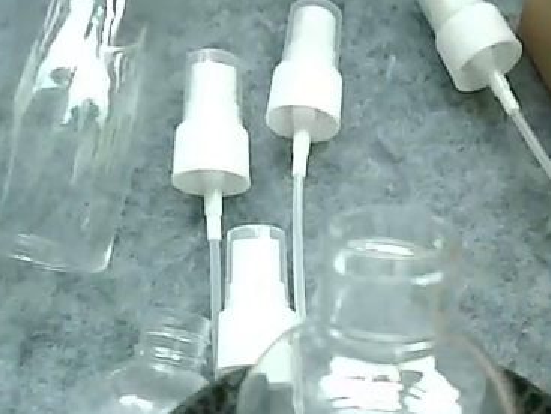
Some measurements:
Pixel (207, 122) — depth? Looks like 8 in.
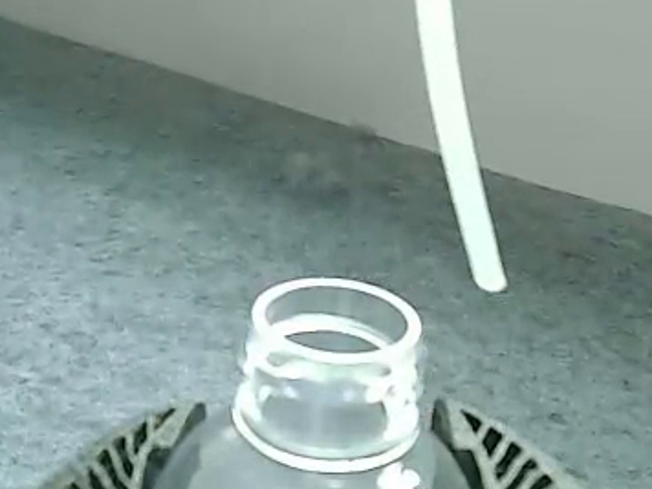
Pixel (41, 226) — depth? Looks like 16 in.
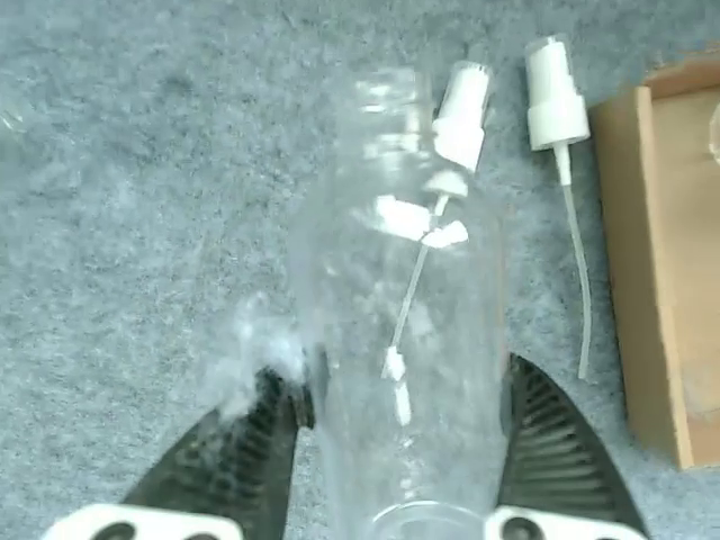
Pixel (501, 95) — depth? Looks like 9 in.
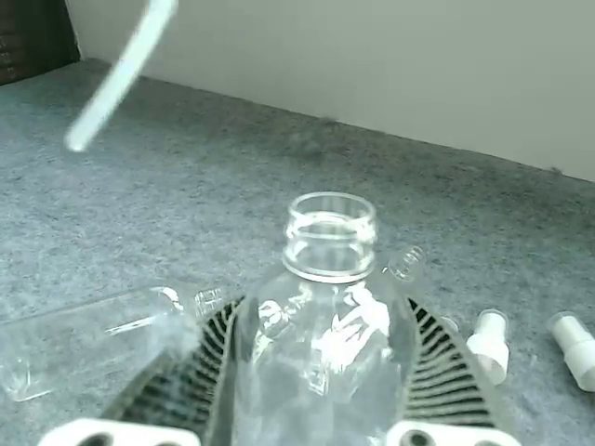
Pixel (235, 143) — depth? Looks like 18 in.
